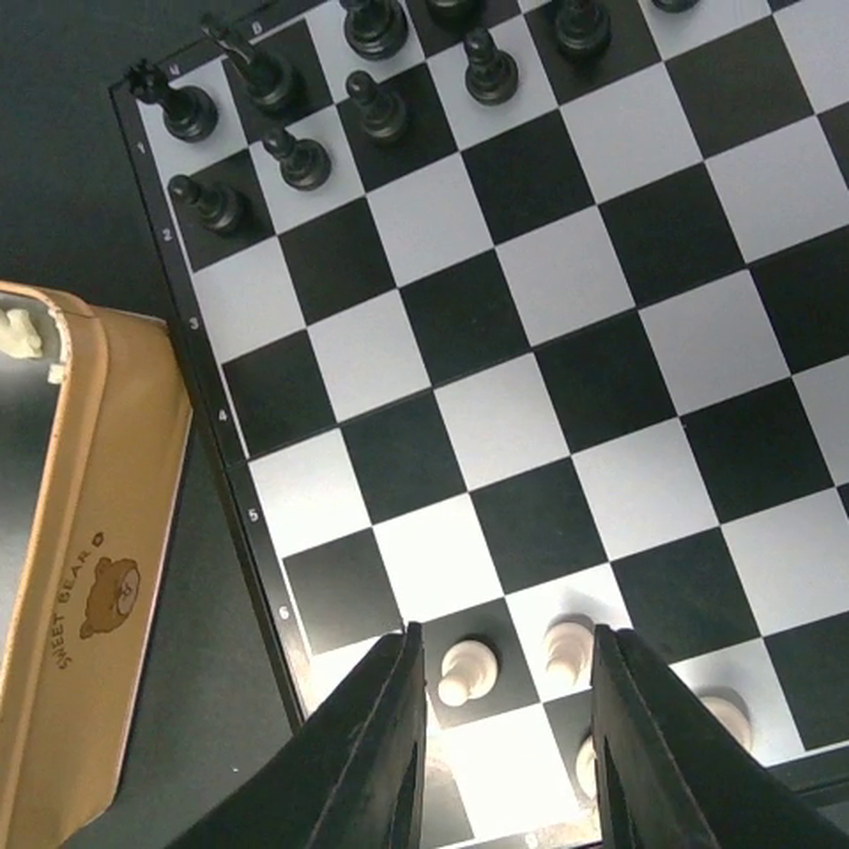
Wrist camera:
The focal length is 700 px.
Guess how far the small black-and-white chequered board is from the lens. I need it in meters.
0.192 metres
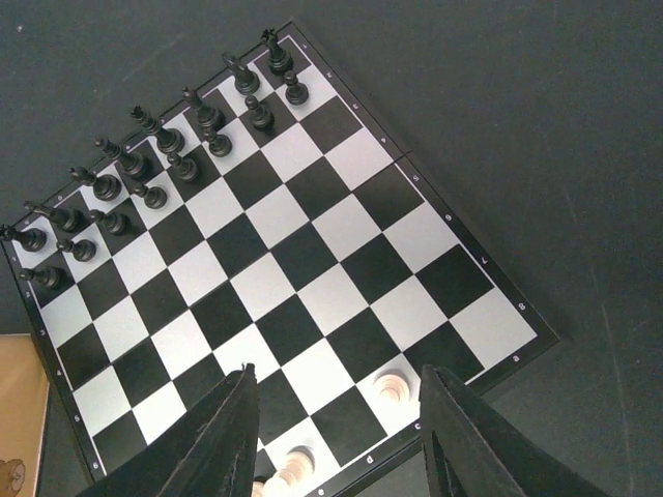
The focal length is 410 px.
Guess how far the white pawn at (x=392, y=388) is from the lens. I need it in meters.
0.219 metres
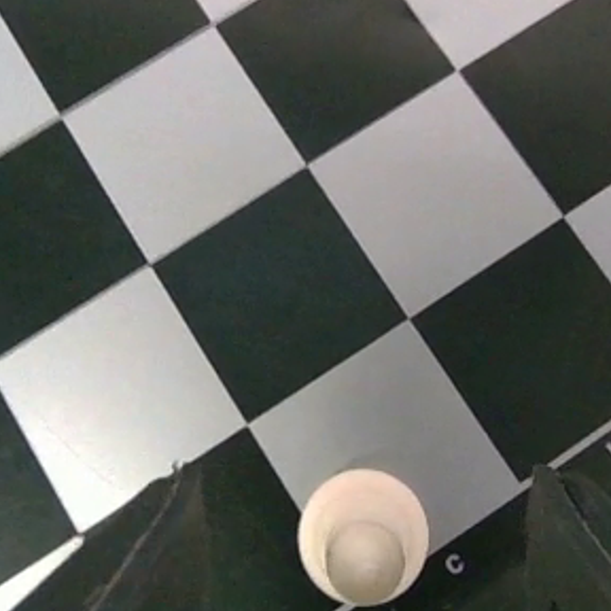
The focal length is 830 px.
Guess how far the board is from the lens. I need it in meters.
0.148 metres
